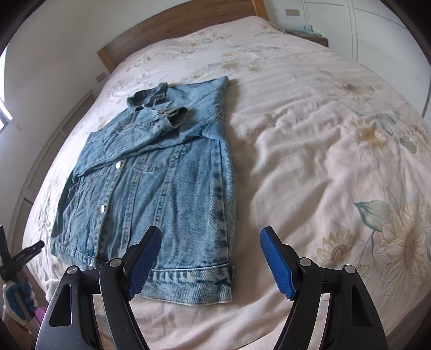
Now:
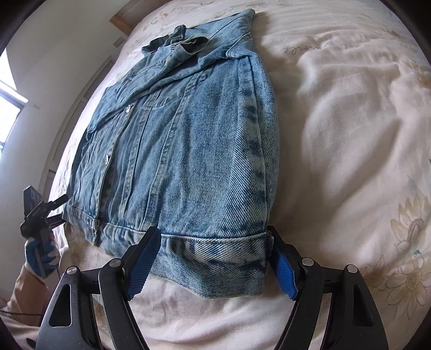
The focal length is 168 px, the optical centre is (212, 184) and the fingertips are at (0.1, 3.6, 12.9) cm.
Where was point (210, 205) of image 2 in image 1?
[194, 250]
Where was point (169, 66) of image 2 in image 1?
[156, 136]
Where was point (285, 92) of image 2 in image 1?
[243, 171]
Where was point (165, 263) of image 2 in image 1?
[164, 289]
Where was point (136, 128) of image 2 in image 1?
[129, 187]
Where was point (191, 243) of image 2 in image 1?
[184, 272]
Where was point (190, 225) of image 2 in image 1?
[182, 262]
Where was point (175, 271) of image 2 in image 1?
[172, 293]
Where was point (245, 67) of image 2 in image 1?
[216, 150]
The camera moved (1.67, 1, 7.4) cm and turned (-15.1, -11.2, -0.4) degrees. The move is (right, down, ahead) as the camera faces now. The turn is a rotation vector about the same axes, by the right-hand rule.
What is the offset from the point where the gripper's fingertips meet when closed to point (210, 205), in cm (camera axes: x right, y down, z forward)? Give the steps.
Match in image 1: (194, 250)
Lens distortion: too large to triangulate
Depth ≈ 11.5 cm
Right of the camera = (x - centre x) × depth / focal length = (210 - 212) × 11.5 / 168 = -0.1 cm
Down from the camera = (y - centre y) × depth / focal length = (205 - 184) × 11.5 / 168 = 1.4 cm
From the fingertips = (right, down, depth) - fingertips = (-0.1, 1.4, 11.5) - (0.1, 3.6, 12.9) = (-0.2, -2.2, -1.4) cm
Is that point where the fingertips would close? no
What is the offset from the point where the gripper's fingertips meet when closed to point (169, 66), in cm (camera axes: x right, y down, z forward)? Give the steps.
Match in image 1: (156, 136)
Lens distortion: too large to triangulate
Depth ≈ 20.1 cm
Right of the camera ≈ -6.6 cm
Down from the camera ≈ -17.8 cm
From the fingertips = (right, down, depth) - fingertips = (-6.6, -17.8, 20.1) - (0.1, 3.6, 12.9) = (-6.7, -21.4, 7.2) cm
Is that point where the fingertips would close? no
